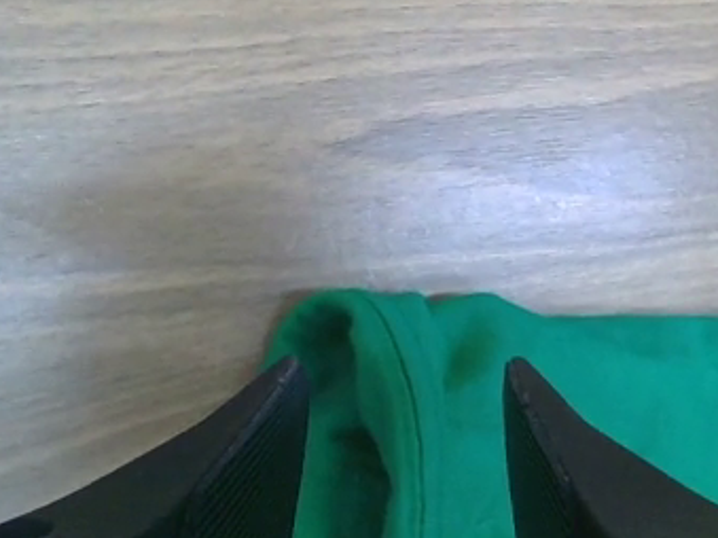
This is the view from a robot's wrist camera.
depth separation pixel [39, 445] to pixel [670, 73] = 3.5 cm
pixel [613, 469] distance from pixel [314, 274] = 11.9 cm
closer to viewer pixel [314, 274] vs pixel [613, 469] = Pixel [613, 469]
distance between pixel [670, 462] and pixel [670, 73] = 10.8 cm
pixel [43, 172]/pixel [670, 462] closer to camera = Pixel [43, 172]
